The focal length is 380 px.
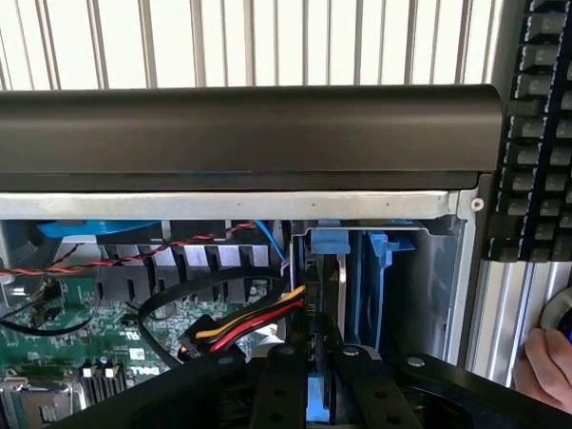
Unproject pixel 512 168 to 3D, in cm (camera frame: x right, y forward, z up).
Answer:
(16.8, 27.6, 3.4)

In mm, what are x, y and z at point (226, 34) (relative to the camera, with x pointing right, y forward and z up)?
(-46, 291, 140)

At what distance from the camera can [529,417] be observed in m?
0.07

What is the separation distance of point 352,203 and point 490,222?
210 millimetres

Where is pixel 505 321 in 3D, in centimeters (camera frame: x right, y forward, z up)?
(20.6, 34.8, -10.0)

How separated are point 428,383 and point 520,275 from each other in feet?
0.99

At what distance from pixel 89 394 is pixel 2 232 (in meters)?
0.26

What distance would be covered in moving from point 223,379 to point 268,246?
0.437ft

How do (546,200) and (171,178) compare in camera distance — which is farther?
(546,200)

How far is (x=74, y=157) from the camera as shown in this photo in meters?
0.14

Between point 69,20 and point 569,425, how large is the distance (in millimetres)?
366

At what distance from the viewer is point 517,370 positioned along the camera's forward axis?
13.98 inches

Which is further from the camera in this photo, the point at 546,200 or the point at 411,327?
the point at 546,200

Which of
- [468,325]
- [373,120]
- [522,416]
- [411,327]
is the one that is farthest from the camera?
[411,327]

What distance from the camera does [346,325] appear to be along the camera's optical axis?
0.722ft

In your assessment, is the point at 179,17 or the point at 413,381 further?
the point at 179,17

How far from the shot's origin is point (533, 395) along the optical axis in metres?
0.33

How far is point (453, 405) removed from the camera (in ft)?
0.29

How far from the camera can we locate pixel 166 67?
11.70 inches

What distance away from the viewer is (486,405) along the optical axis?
0.261ft

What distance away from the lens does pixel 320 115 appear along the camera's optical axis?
0.14 meters

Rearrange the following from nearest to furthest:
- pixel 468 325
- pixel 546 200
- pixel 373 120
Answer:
1. pixel 373 120
2. pixel 468 325
3. pixel 546 200

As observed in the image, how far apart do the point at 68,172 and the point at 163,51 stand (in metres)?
0.19
